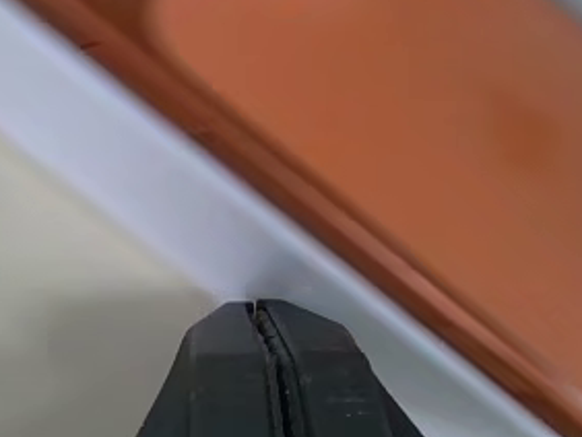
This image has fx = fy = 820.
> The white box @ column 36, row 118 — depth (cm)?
Roughly 9.4 centimetres.
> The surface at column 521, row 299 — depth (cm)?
Roughly 10.7 centimetres.
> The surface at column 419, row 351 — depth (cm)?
Roughly 9.9 centimetres.
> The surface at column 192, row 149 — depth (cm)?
Roughly 9.3 centimetres.
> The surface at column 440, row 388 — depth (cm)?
Roughly 10.1 centimetres.
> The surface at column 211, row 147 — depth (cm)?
Roughly 9.5 centimetres.
